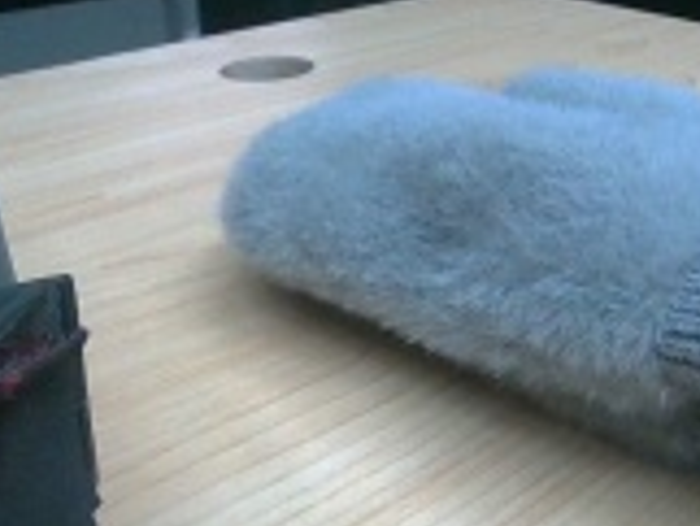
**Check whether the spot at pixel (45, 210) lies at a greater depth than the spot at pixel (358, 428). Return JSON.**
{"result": true}

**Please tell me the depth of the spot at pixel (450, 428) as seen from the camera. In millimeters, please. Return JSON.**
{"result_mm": 219}

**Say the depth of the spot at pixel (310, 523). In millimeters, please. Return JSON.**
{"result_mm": 193}

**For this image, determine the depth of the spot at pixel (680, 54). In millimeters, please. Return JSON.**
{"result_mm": 500}

